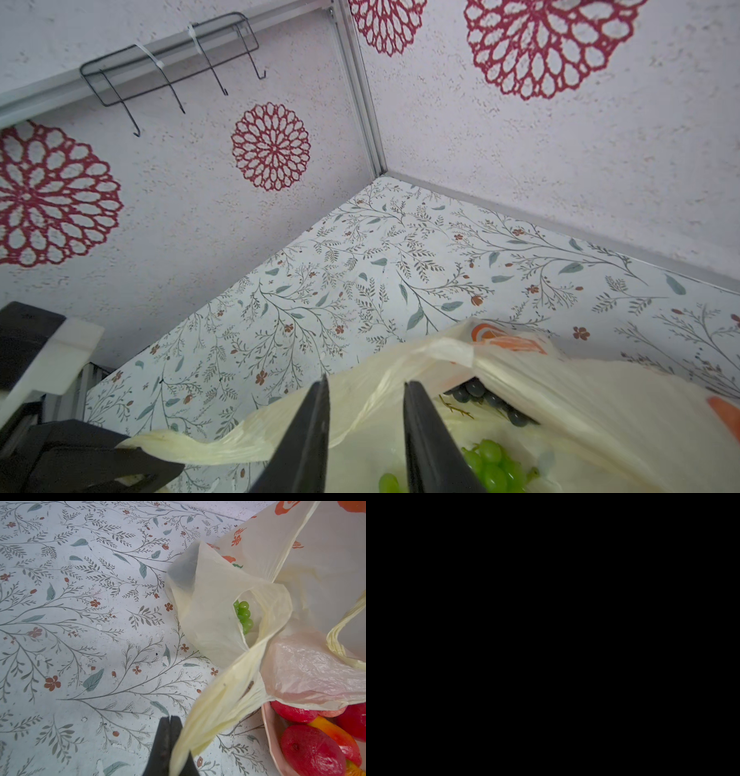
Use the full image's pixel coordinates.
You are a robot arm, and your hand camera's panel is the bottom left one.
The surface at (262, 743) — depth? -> 9.7 inches
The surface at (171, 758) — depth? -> 2.4 inches
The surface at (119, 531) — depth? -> 12.7 inches
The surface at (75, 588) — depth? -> 9.7 inches
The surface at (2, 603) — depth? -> 8.1 inches
